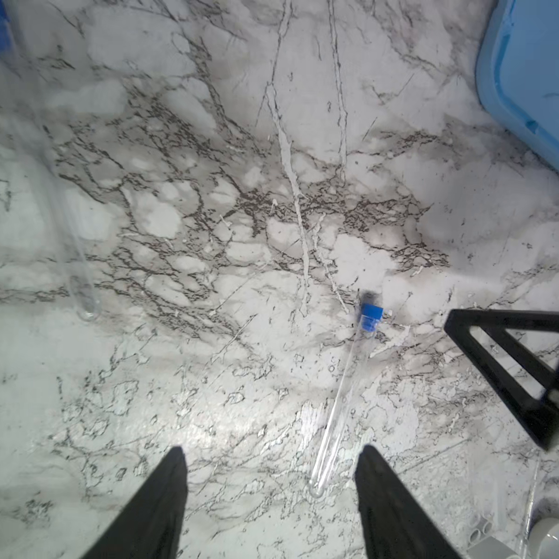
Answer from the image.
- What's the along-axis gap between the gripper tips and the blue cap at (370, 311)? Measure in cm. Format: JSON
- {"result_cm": 16.3}
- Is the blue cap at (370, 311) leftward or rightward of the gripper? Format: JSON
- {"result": "right"}
